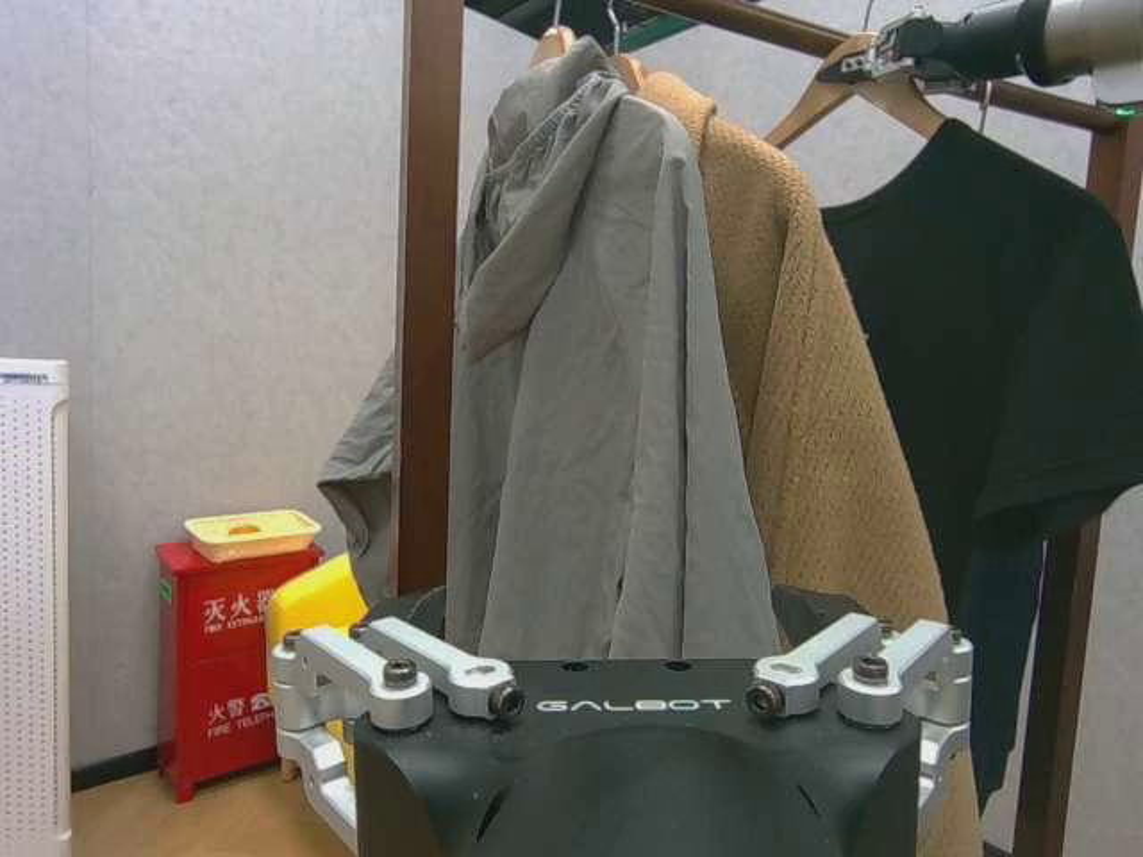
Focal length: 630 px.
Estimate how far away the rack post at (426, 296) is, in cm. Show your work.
Physical span ≈ 4.5 cm
Endpoints: (399, 295), (453, 297)
Span in the image = √((453 − 399)² + (297 − 295)²) = 54 px
Distance = focal length × physical span / span in the image = 630 × 4.5 / 54 = 52.5 cm
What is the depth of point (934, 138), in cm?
46.1
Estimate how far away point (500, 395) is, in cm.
52.4
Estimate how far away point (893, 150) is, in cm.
145.0
